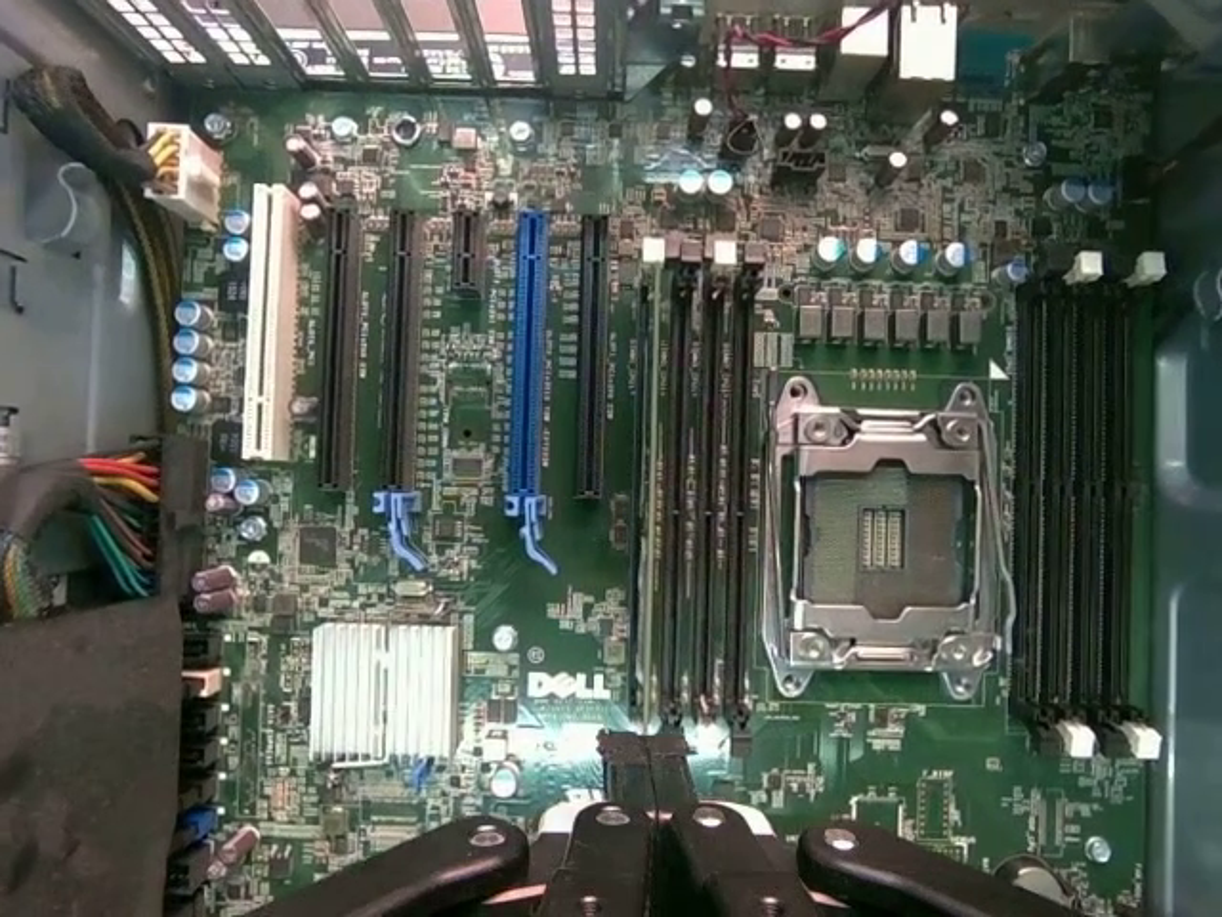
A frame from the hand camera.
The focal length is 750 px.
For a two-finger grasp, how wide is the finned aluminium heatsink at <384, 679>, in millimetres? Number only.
45
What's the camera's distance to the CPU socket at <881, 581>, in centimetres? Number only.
24.3
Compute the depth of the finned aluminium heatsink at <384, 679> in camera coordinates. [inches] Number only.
9.2
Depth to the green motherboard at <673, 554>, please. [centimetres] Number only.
24.4
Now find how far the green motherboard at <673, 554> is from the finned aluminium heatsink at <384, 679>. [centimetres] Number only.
9.9
